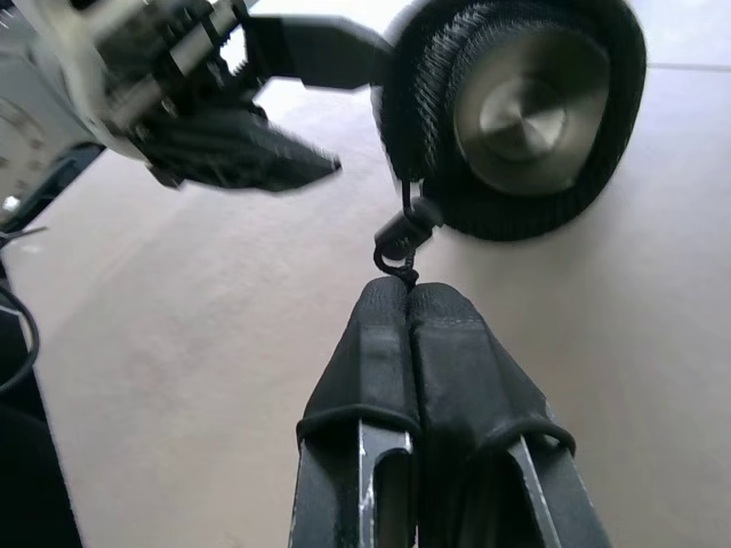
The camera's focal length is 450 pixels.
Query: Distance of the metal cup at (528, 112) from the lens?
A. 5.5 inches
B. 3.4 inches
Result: A
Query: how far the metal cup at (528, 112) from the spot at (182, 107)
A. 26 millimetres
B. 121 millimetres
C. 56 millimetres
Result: B
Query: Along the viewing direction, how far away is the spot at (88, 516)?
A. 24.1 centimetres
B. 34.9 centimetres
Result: A
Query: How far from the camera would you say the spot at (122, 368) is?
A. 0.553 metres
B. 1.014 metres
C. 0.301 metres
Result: C
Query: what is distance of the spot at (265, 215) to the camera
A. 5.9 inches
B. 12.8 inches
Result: B
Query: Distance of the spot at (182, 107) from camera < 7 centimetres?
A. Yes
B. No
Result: B
